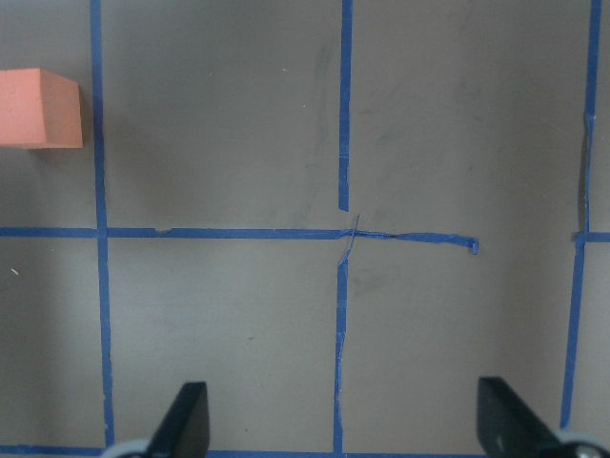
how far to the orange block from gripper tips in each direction 241 mm left / 146 mm up / 227 mm forward
